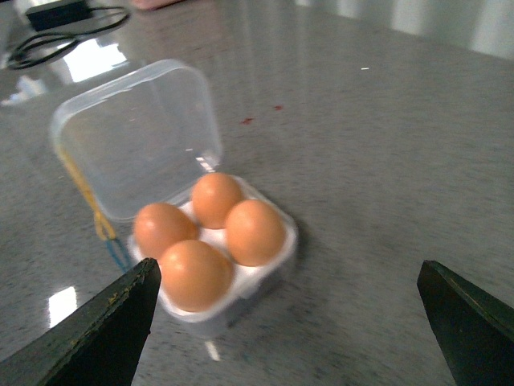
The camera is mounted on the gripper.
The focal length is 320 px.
Does reaching the egg located at 197,273 mean moving the hand left or right?
a. right b. left
b
In the direction the gripper is pointing, how far off is the egg located at 197,273?
a. 10.6 centimeters b. 19.6 centimeters c. 5.8 centimeters
c
From what the wrist cam shows, up or down to be dead-on the egg located at 197,273?
a. down b. up
a
